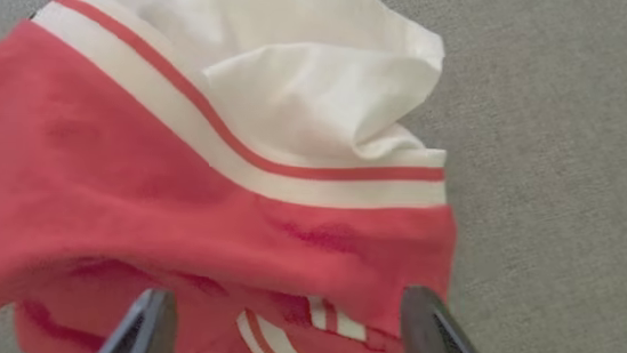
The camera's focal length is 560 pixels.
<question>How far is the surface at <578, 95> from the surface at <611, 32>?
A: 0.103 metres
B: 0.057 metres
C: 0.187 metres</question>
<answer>B</answer>
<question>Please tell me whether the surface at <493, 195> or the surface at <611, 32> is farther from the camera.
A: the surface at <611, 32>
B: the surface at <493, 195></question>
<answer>A</answer>
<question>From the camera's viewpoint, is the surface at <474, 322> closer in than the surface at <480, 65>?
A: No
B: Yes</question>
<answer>B</answer>
